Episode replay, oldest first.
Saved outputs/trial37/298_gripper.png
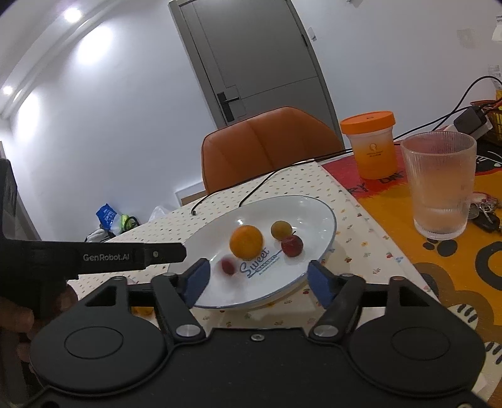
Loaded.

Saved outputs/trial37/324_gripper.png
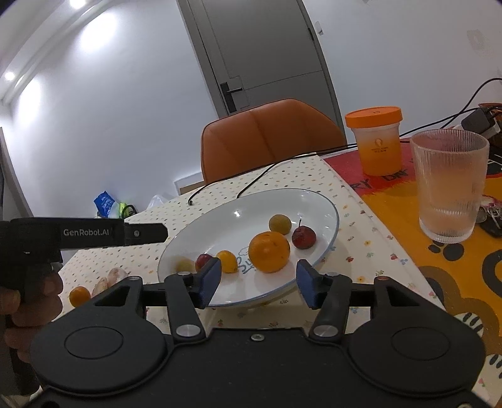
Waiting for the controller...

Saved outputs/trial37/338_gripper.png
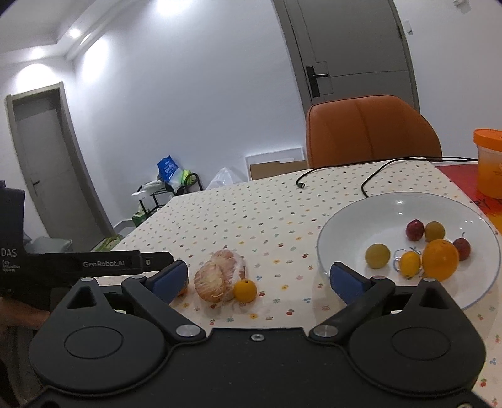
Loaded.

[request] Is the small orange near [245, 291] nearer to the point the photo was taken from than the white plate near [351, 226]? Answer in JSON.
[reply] {"value": true}
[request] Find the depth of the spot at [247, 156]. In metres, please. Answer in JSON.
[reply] {"value_m": 1.806}
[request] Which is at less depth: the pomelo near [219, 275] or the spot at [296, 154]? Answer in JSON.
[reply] {"value": "pomelo near [219, 275]"}
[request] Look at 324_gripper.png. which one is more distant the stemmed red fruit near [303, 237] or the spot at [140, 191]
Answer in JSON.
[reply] {"value": "spot at [140, 191]"}
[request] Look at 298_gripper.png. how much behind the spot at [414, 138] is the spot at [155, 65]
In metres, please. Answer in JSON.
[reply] {"value_m": 1.220}
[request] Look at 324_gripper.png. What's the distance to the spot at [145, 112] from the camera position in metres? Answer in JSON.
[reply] {"value_m": 1.570}
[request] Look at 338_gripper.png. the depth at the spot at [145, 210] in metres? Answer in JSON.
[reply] {"value_m": 2.107}
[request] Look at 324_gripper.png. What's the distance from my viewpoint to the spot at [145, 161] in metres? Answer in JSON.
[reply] {"value_m": 1.732}
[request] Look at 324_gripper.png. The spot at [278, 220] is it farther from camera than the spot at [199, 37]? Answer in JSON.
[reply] {"value": false}
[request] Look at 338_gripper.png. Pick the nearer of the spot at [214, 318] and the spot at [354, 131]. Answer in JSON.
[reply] {"value": "spot at [214, 318]"}
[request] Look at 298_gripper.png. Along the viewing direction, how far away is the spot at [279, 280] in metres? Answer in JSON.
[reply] {"value_m": 0.236}
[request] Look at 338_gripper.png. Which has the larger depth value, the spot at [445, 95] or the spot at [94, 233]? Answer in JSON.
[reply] {"value": "spot at [94, 233]"}
